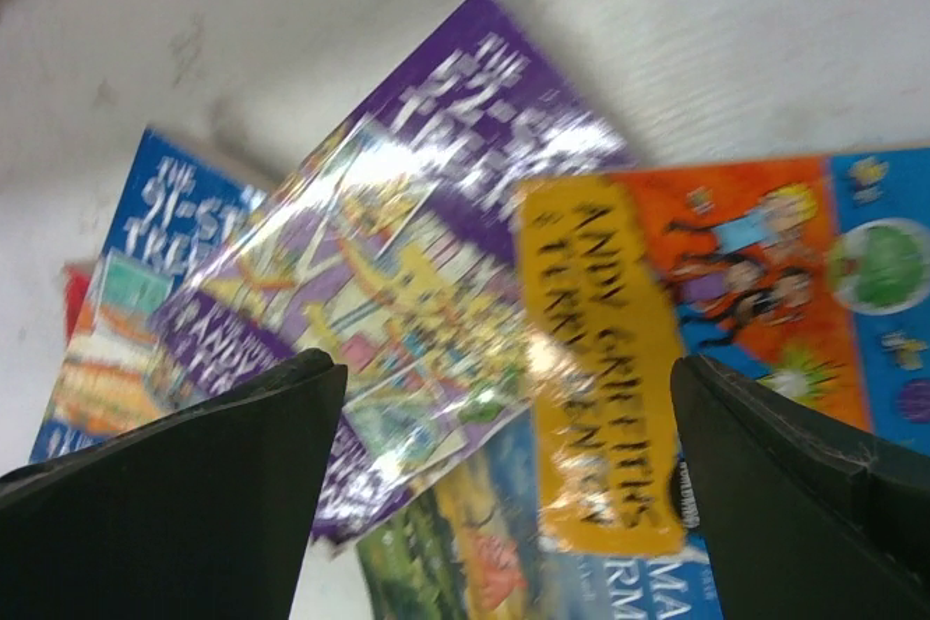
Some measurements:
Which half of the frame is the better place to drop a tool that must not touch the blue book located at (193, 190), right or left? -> Right.
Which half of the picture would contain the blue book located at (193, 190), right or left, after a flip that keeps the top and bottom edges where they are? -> Right.
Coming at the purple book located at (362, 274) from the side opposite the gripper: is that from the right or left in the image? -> Left.
